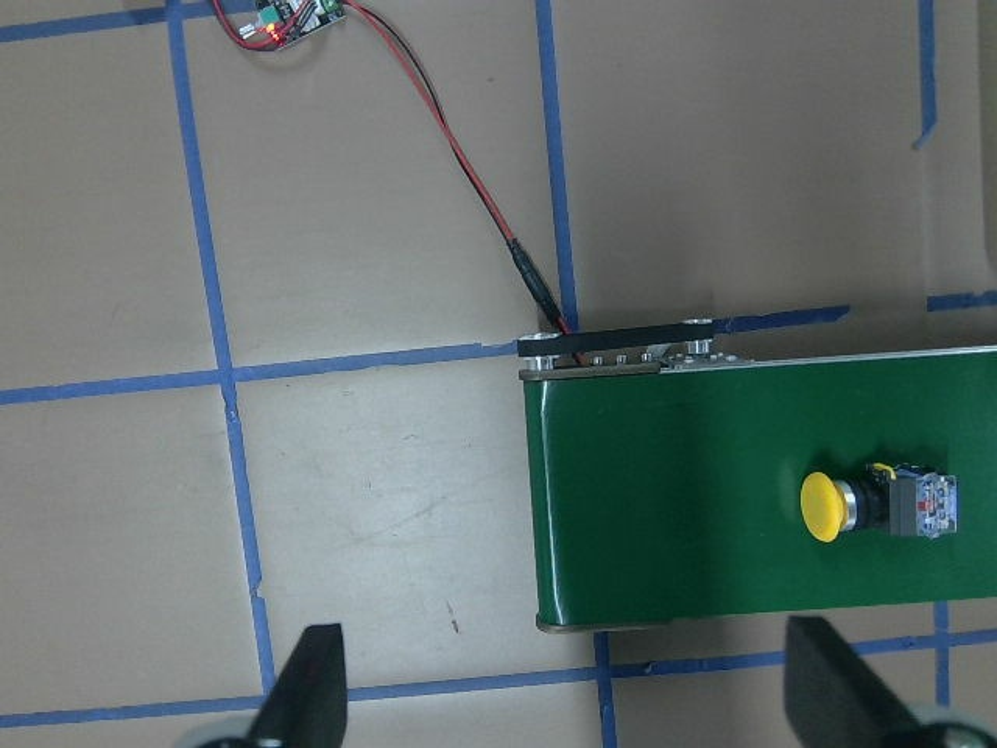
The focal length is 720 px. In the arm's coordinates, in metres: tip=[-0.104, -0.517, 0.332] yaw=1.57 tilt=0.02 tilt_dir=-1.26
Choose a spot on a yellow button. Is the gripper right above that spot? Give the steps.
Yellow button: at (821, 499)
Where the gripper would land: (532, 423)
Error right in the image ≈ 0.166 m
Error up in the image ≈ -0.045 m
Image right, in the arm's axes = (cos(yaw), sin(yaw)) = (cos(1.57), sin(1.57)) = (0.001, 1.000)
Image up, in the arm's axes = (-sin(yaw), cos(yaw)) = (-1.000, 0.001)
Move = error right * image right + error up * image up = 0.166 * (0.001, 1.000) + (-0.045) * (-1.000, 0.001) = (0.045, 0.166) m
New position = tip + move = (-0.104, -0.517) + (0.045, 0.166) = (-0.059, -0.351) m
Length of the move = sqrt(0.045^2 + 0.166^2) = 0.172 m
Lined up (within 0.02 m)? 0.172 >= 0.02, so no
